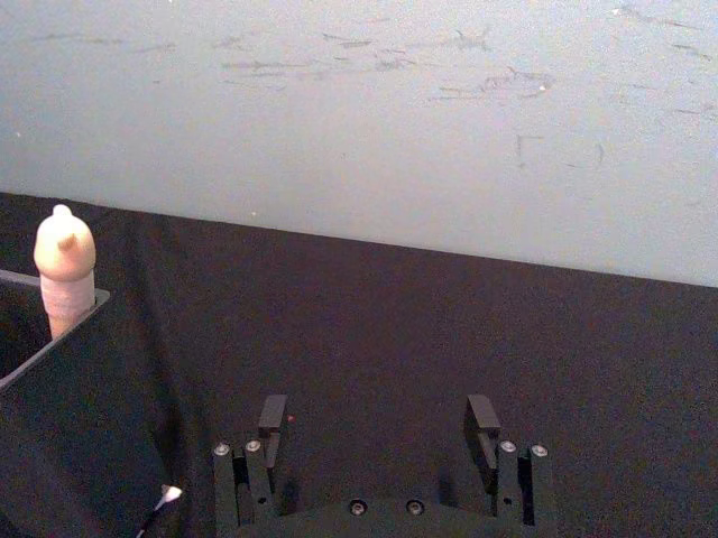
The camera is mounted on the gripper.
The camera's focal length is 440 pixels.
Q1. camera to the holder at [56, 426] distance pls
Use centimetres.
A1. 14.9

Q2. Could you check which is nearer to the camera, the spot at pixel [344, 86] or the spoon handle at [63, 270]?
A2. spoon handle at [63, 270]

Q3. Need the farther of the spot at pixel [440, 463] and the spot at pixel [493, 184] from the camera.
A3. spot at pixel [493, 184]

